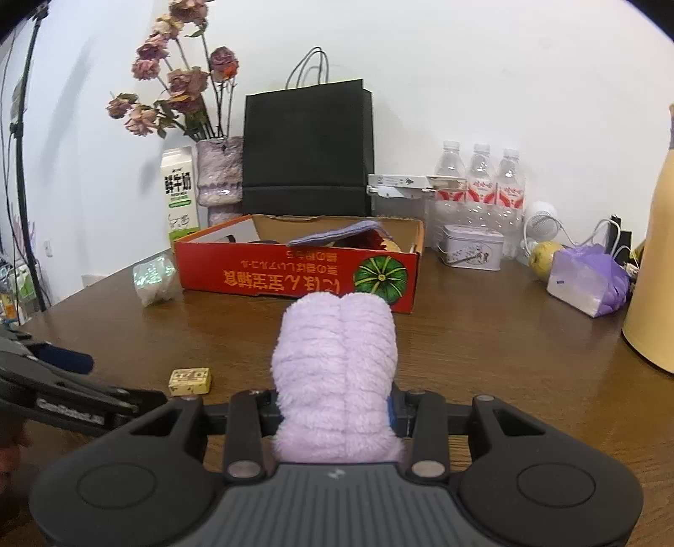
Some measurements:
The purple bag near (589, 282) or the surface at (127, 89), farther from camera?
The surface at (127, 89)
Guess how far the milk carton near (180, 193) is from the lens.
576 mm
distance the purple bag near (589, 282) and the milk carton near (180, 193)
748 mm
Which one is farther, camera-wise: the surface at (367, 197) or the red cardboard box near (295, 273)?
The surface at (367, 197)
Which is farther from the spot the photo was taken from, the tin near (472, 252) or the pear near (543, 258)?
The tin
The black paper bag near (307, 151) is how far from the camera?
520 mm
